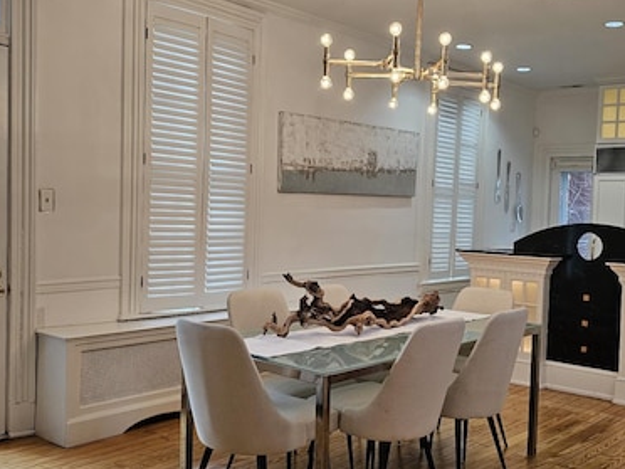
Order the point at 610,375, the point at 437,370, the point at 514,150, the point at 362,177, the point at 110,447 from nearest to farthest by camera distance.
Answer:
the point at 437,370 < the point at 110,447 < the point at 610,375 < the point at 362,177 < the point at 514,150

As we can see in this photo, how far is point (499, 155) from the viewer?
7.83 m

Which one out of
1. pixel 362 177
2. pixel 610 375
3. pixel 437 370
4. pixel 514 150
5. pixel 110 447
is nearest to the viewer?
pixel 437 370

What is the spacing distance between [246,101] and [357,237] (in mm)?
1617

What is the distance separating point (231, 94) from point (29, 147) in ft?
5.07

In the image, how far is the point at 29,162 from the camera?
12.8 feet

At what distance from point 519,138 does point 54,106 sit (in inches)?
225

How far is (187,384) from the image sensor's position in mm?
2832

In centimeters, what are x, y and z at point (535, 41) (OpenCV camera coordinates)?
(192, -167, 600)

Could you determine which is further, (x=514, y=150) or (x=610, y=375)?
(x=514, y=150)

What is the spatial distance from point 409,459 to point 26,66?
9.76 ft

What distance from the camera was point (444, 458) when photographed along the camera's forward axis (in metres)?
3.77

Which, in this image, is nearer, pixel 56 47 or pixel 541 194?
pixel 56 47

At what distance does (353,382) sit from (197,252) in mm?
1709

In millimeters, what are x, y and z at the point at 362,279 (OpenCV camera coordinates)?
(435, 396, 6108)

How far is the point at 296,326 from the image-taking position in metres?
3.50

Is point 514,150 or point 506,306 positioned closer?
point 506,306

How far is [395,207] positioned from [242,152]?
1.86m

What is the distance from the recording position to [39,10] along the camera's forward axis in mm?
3915

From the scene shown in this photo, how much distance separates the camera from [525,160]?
829cm

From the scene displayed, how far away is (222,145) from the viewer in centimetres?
494

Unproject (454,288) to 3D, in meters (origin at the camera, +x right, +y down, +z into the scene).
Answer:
(1.45, 0.55, 7.13)

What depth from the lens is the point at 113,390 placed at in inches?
160
